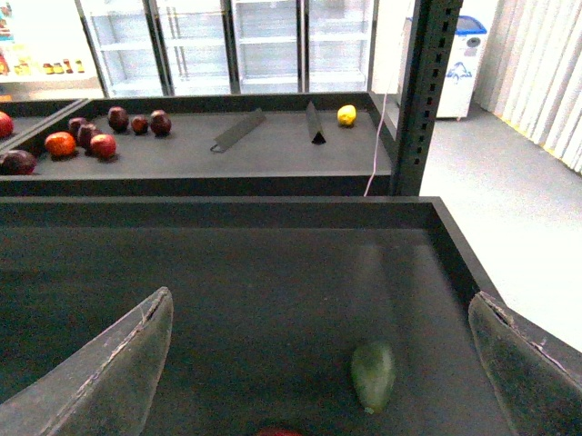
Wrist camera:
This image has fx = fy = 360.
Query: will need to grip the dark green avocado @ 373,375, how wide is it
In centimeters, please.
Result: about 5.7 cm
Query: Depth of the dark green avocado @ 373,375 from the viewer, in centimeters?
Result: about 46.6 cm
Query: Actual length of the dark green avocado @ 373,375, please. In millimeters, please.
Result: about 88 mm
